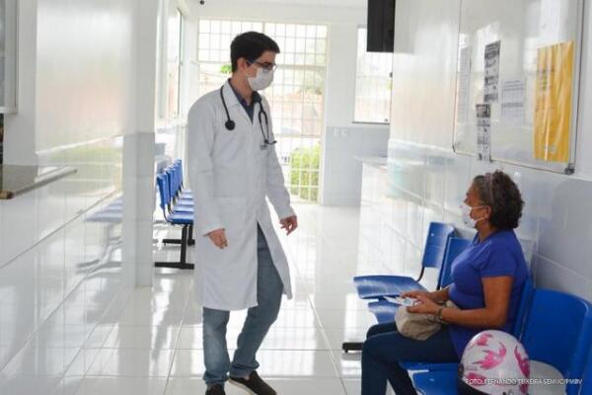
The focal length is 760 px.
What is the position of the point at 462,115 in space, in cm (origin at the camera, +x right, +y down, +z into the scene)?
(79, -39, 362)

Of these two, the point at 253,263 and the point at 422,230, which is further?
the point at 422,230

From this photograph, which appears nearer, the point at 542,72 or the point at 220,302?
the point at 542,72

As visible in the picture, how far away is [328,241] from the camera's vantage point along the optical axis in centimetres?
852

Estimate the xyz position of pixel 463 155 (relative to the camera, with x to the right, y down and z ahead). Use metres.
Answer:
(0.79, -0.20, 3.60)

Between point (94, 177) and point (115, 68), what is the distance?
94 cm

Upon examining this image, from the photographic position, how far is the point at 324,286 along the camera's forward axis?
6.06 meters

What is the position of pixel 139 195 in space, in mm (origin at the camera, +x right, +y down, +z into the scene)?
(-1163, -18, 5684)

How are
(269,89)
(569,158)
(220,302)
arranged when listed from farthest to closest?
1. (269,89)
2. (220,302)
3. (569,158)

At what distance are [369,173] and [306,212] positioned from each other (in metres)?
3.83

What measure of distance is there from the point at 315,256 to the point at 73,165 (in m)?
4.25

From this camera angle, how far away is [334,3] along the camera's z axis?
37.1ft

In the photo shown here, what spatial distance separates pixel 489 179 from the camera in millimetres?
2639

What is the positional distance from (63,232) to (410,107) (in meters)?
2.46

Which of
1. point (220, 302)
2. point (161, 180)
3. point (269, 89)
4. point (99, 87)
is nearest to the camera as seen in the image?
point (220, 302)

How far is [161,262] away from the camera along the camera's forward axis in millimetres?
6672

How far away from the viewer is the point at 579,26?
2.41 meters

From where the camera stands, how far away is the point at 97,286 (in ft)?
13.5

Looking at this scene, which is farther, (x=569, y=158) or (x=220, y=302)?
(x=220, y=302)

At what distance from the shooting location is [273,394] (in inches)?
136

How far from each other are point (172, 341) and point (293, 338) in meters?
0.71

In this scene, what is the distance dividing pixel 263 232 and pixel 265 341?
50.0 inches

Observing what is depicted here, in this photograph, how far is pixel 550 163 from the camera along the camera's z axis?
2.59 meters
